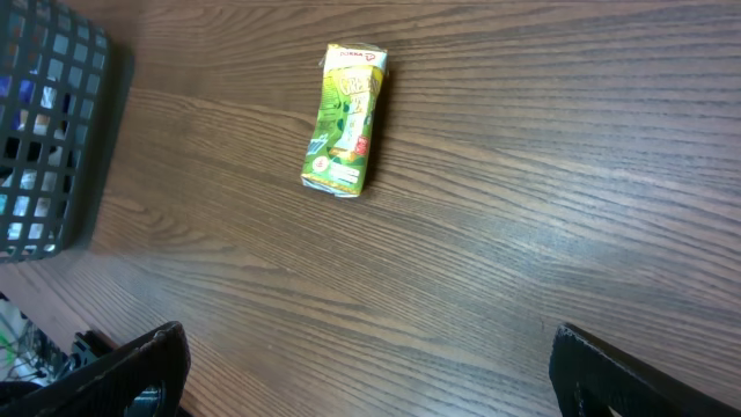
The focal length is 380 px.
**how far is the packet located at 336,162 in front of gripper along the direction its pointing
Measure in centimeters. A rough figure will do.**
24 centimeters

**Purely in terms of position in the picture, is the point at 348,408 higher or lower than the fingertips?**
lower

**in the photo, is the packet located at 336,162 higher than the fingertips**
yes

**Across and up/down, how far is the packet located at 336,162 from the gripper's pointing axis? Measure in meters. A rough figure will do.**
0.03 meters to the left, 0.03 meters down

